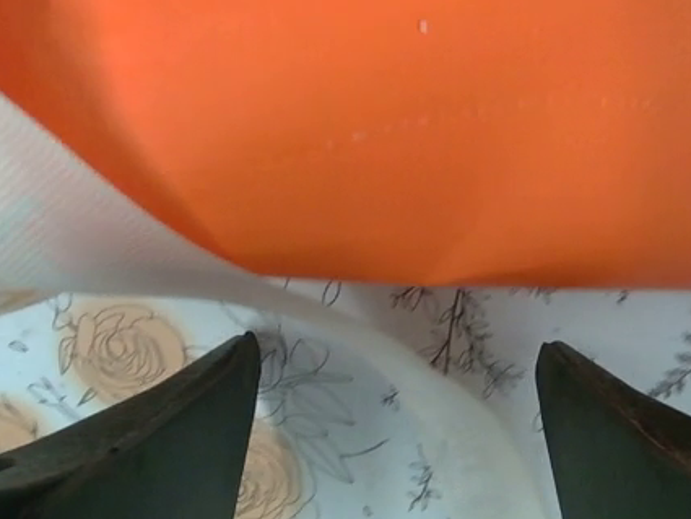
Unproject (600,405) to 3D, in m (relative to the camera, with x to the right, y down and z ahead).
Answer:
(0.041, 0.023, 0.098)

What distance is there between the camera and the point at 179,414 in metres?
0.10

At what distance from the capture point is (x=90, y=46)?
0.414 ft

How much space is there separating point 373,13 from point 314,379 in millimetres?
84

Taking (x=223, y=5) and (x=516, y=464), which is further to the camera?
(x=516, y=464)

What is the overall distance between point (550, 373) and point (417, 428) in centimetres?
4.1

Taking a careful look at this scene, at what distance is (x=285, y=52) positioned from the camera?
0.401 ft

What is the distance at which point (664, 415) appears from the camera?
3.62 inches

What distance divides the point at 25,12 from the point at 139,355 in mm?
76

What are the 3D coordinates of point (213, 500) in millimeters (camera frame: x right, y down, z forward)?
(-24, 43, 116)

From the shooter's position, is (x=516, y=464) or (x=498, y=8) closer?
(x=498, y=8)

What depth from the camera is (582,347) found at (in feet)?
0.50

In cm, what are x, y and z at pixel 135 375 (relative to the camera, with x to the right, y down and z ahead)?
(-5.0, 2.8, 15.6)

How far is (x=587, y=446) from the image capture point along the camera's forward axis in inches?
4.09

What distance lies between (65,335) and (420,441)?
3.48 inches

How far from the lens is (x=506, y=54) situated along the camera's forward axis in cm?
12.3

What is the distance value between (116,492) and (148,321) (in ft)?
0.25

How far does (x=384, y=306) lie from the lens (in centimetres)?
14.9

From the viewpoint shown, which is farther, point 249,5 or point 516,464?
point 516,464

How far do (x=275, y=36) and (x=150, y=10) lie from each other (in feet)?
0.08

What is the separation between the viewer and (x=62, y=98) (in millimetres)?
130
